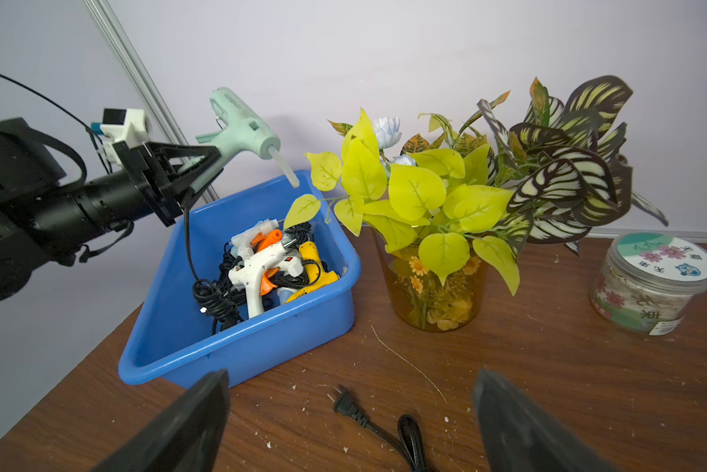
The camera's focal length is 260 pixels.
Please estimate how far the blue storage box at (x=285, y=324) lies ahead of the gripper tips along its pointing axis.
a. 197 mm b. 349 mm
a
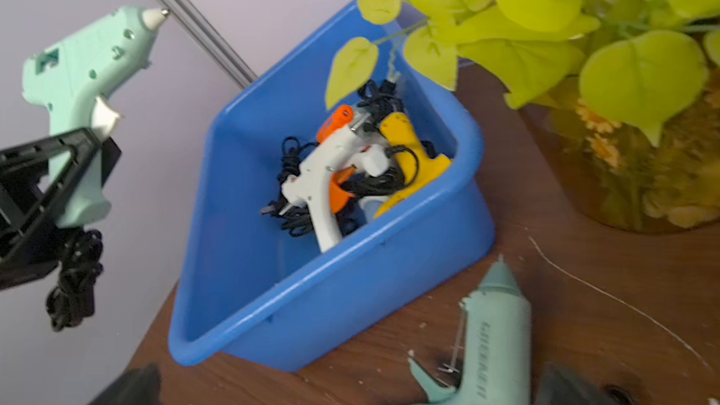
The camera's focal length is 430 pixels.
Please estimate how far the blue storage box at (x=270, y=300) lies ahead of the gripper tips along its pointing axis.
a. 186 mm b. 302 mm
a
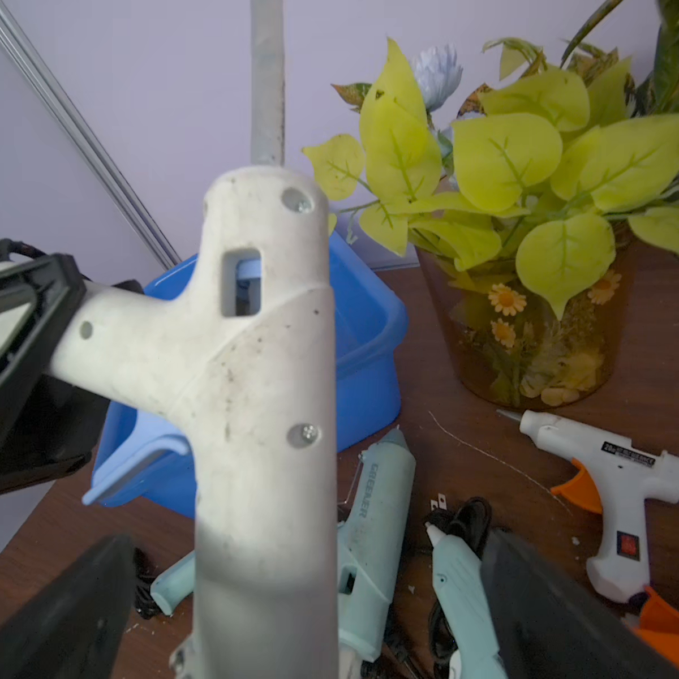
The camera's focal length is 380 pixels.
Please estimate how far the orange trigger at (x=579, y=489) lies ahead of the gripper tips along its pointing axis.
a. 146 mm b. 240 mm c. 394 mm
a
